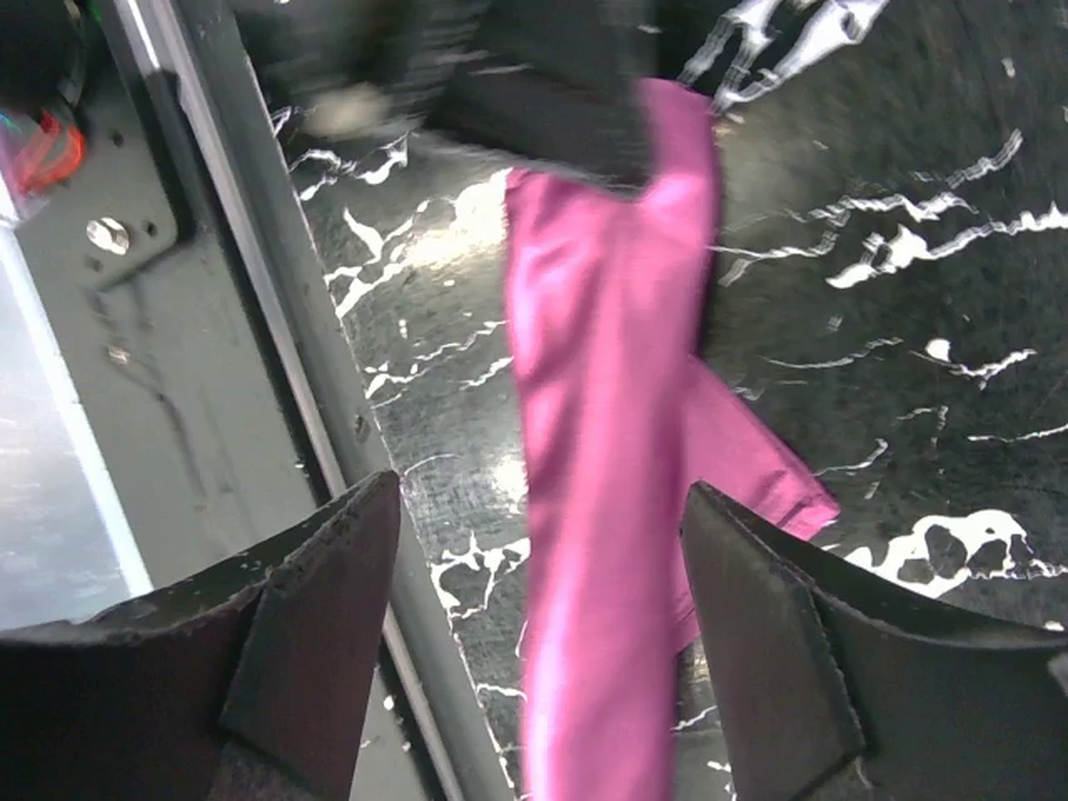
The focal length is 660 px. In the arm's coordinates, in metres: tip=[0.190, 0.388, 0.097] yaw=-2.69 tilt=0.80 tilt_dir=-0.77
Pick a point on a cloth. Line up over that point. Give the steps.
Cloth: at (628, 421)
Going straight down, the gripper lands at: (590, 451)
Error right in the picture: about 0.010 m
Error up in the picture: about 0.009 m
Picture right, in the arm's axes = (cos(yaw), sin(yaw)) = (cos(-2.69), sin(-2.69)) = (-0.900, -0.436)
Picture up, in the arm's axes = (-sin(yaw), cos(yaw)) = (0.436, -0.900)
Move = error right * picture right + error up * picture up = 0.010 * (-0.900, -0.436) + 0.009 * (0.436, -0.900) = (-0.005, -0.012) m
Goal = tip + move = (0.190, 0.388) + (-0.005, -0.012) = (0.185, 0.376) m
Length of the move = sqrt((-0.005)^2 + (-0.012)^2) = 0.013 m
Lined up to begin with (within 0.02 m)? 0.013 < 0.02, so yes
